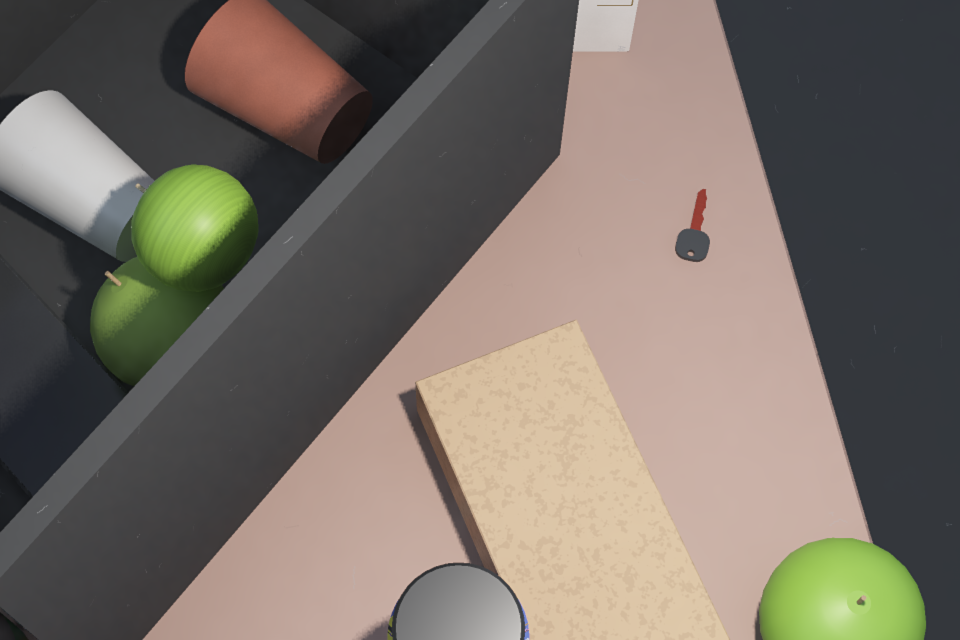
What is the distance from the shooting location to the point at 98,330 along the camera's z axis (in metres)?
0.854

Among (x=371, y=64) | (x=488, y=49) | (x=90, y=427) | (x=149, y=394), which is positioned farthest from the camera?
(x=371, y=64)

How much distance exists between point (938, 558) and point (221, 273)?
3.380ft

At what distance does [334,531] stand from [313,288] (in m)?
0.184

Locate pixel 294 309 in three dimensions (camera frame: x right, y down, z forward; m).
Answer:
(-0.084, -0.005, 0.739)

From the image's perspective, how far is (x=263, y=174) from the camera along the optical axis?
3.132 ft

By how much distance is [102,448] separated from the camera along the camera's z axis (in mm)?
662

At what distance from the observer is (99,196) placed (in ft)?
2.902

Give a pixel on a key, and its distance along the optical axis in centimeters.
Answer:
(694, 234), 94.3 centimeters

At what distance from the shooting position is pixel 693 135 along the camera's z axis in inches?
38.28

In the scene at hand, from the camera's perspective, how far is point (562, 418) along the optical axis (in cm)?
85.2

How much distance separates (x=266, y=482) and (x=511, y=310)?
172mm

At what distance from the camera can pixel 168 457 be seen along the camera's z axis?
28.27 inches

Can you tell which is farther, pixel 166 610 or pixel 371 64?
pixel 371 64

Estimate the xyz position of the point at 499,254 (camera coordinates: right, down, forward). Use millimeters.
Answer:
(11, -38, 940)

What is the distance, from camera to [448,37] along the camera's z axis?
0.912m

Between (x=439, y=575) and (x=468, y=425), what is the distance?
12.2cm
